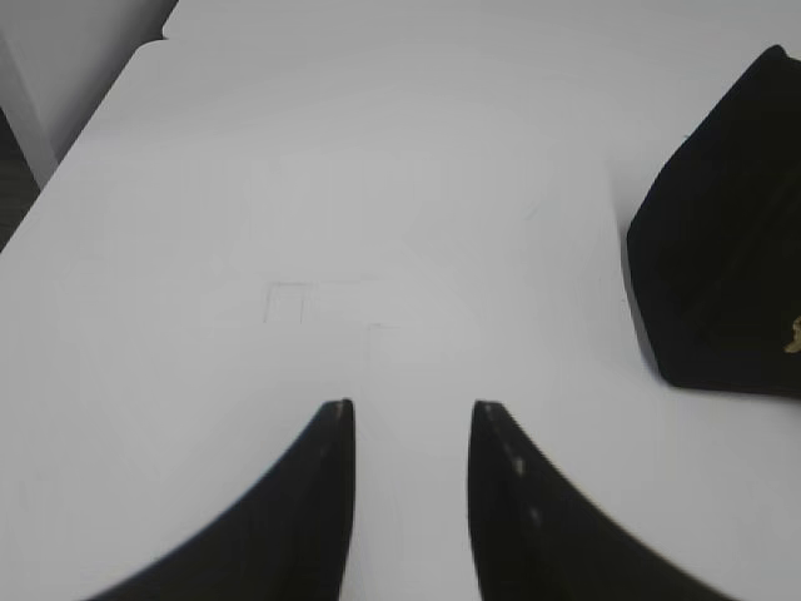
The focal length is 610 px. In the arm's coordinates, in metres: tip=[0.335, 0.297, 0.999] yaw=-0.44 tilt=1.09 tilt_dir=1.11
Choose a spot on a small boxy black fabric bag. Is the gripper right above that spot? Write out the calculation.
Small boxy black fabric bag: at (720, 277)
Spot straight below the gripper: below the image
Gap right in the image ~ 0.186 m
Gap up in the image ~ 0.187 m
Image right, in the arm's axes = (cos(yaw), sin(yaw)) = (cos(-0.44), sin(-0.44)) = (0.905, -0.426)
Image up, in the arm's axes = (-sin(yaw), cos(yaw)) = (0.426, 0.905)
Move = gap right * image right + gap up * image up = 0.186 * (0.905, -0.426) + 0.187 * (0.426, 0.905) = (0.248, 0.090) m
Target = tip + move = (0.335, 0.297) + (0.248, 0.090) = (0.583, 0.387) m
Distance to move = sqrt(0.248**2 + 0.090**2) = 0.264 m
Lined up (within 0.02 m)? 0.264 >= 0.02, so no
